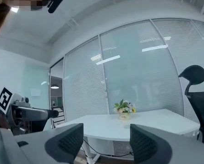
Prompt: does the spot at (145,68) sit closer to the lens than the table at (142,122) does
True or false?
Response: False.

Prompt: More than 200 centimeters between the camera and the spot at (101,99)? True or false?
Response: False.

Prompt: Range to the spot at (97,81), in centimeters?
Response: Around 118.7 centimeters.

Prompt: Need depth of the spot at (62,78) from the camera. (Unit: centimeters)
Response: Around 178.7 centimeters.

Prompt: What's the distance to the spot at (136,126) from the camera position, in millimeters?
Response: Around 73 millimeters.

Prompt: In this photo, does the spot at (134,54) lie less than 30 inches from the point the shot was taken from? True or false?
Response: False.

